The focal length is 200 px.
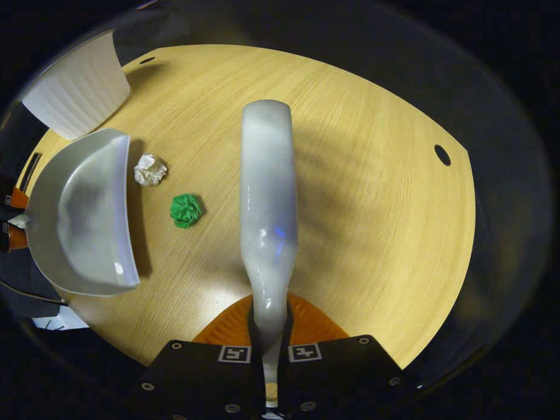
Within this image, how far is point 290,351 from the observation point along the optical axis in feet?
0.20

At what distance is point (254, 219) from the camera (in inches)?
3.85

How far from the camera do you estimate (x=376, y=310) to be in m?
0.17

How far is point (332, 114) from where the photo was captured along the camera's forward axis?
0.761ft

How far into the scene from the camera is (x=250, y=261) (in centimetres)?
9.9

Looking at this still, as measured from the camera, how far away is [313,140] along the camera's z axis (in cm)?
21.4

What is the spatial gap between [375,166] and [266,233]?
7.48 inches

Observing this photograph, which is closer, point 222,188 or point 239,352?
point 239,352

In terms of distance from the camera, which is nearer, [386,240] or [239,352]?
[239,352]

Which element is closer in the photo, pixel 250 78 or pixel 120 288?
pixel 120 288

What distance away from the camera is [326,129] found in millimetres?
222

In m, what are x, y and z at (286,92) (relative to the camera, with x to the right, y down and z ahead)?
(0.014, -0.198, 0.235)

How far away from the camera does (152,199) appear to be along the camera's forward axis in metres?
0.18

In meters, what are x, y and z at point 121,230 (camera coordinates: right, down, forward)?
(-0.180, 0.026, 0.163)

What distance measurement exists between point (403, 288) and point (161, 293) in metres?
0.28

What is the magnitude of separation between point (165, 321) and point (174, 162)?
0.678ft

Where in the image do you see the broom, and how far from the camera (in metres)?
[267, 191], 0.099 metres

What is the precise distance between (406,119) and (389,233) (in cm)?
25.0
